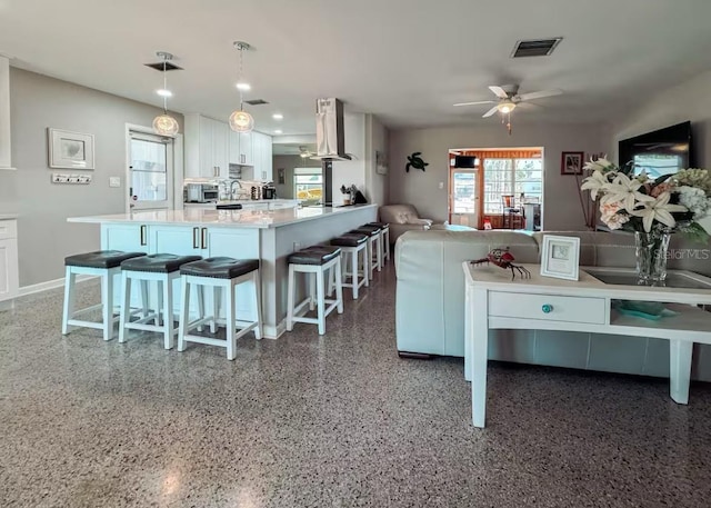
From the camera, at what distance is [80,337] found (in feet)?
10.5

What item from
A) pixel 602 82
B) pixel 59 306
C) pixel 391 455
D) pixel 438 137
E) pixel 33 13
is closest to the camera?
pixel 391 455

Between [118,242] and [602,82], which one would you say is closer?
[118,242]

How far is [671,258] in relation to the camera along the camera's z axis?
2.37 meters

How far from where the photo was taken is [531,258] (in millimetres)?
2473

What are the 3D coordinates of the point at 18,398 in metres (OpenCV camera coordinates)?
(-1.81, 0.78, 2.28)

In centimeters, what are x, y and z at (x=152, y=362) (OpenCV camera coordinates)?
(-132, 71, 277)

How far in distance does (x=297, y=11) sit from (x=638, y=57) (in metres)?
3.35

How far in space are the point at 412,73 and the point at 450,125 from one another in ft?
12.6

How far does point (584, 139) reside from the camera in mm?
8359

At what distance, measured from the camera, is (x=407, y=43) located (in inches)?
148

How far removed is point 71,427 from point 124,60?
12.1 ft

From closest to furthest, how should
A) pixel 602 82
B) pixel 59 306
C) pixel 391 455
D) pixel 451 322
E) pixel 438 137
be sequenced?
pixel 391 455
pixel 451 322
pixel 59 306
pixel 602 82
pixel 438 137

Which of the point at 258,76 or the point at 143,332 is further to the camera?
the point at 258,76

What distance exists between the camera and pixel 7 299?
4.31 m

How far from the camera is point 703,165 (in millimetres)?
4859

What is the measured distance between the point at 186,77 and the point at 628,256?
4.69 metres

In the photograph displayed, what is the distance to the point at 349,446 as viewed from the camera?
1859 millimetres

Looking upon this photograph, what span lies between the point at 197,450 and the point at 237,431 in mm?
197

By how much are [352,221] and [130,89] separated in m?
3.29

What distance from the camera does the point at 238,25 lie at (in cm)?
333

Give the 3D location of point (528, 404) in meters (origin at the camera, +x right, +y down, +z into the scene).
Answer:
(0.91, 0.79, 2.23)

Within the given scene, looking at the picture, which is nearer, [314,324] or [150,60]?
[314,324]
